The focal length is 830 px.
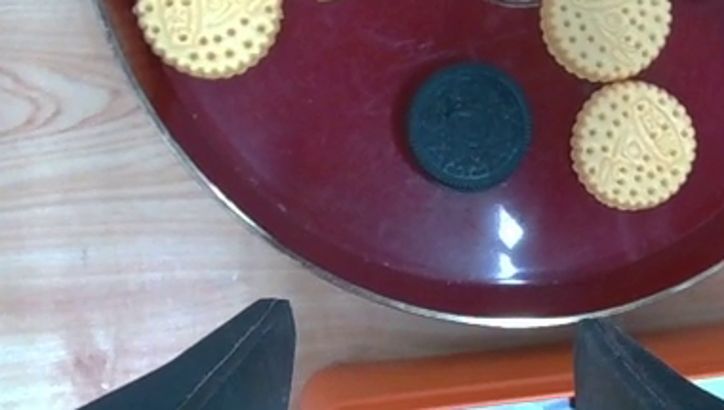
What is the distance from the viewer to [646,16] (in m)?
0.299

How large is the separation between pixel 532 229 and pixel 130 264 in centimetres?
14.7

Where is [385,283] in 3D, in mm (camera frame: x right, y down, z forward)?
(9, 28, 291)

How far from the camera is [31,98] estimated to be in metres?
0.293

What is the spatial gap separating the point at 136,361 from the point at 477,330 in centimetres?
12.5

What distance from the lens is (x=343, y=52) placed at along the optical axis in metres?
0.301

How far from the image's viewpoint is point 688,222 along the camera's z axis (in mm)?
315

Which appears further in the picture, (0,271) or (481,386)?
(0,271)

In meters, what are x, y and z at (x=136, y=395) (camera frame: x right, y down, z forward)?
(-0.027, 0.023, 0.103)

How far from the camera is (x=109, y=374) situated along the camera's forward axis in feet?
0.982

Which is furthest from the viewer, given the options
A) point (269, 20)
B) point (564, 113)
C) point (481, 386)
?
point (564, 113)

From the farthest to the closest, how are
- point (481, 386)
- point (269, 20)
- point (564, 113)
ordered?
point (564, 113), point (269, 20), point (481, 386)

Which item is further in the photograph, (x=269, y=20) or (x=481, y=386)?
(x=269, y=20)

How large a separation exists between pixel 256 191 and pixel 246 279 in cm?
3.3

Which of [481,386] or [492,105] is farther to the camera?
[492,105]

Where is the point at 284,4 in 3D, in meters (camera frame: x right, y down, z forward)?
(-0.027, -0.071, 0.298)

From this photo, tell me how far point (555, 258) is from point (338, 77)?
0.106m

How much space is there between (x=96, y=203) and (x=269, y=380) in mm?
184

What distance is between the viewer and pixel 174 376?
0.109 meters

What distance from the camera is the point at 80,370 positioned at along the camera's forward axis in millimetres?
298

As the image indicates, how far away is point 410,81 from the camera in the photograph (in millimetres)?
303

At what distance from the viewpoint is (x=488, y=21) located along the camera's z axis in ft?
1.001

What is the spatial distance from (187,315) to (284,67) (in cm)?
9.5
